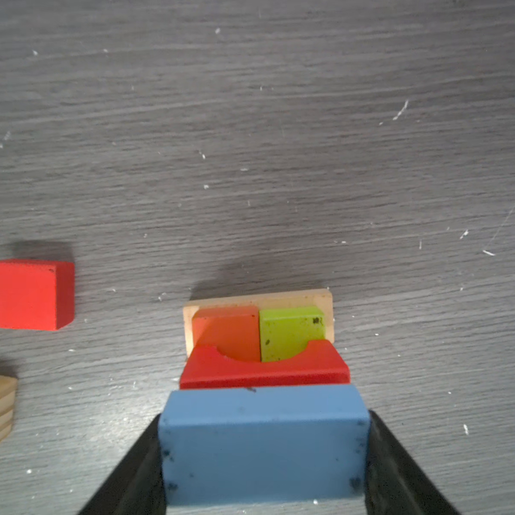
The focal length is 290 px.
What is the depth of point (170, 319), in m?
0.156
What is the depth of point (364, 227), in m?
0.155
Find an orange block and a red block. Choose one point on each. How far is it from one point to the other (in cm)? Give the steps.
Orange block: at (225, 328), depth ≈ 12.7 cm
Red block: at (31, 285), depth ≈ 13.6 cm
Difference across the image ≈ 9.4 cm
Depth difference = 13.6 - 12.7 = 0.9 cm
Straight-line distance = √(difference across the image² + depth difference²) = √(9.4² + 0.9²) = 9.4 cm
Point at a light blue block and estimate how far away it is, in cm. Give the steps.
Pixel: (251, 444)
Edges: (161, 448), (366, 441)
Apparent size = √((366 - 161)² + (448 - 441)²) = 205 px
True size ≈ 5.1 cm
Depth = focal length × true size / apparent size = 290 × 5.1 / 205 = 7.2 cm
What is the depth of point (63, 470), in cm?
16.3
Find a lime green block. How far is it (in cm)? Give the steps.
Pixel: (291, 326)
Edges: (260, 335), (325, 332)
Apparent size = √((325 - 260)² + (335 - 332)²) = 65 px
True size ≈ 2.9 cm
Depth = focal length × true size / apparent size = 290 × 2.9 / 65 = 12.9 cm
